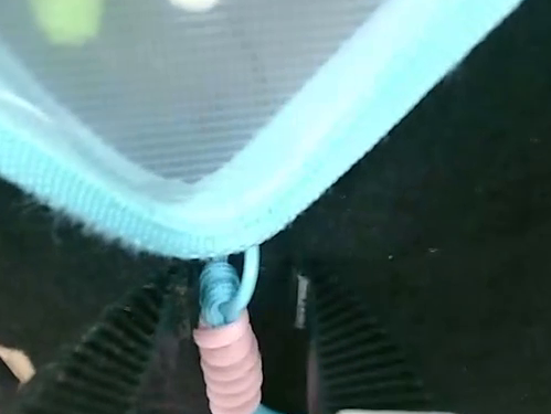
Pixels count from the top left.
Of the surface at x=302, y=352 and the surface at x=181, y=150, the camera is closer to the surface at x=181, y=150.
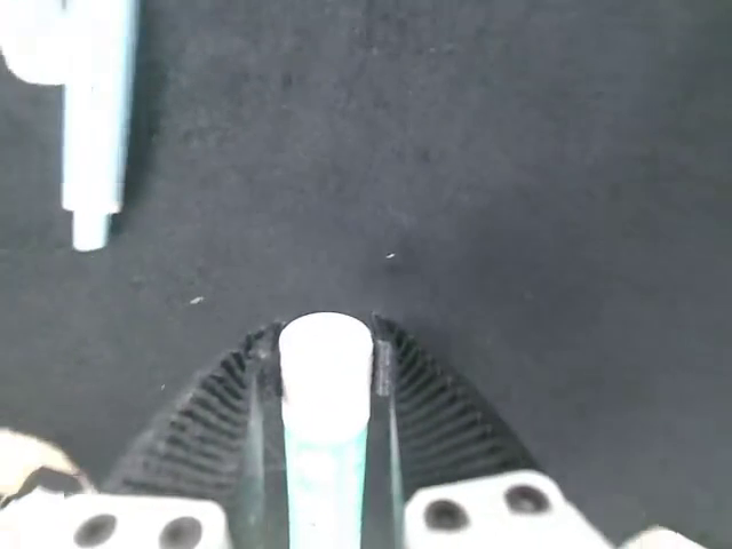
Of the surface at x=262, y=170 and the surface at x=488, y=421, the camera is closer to the surface at x=488, y=421.
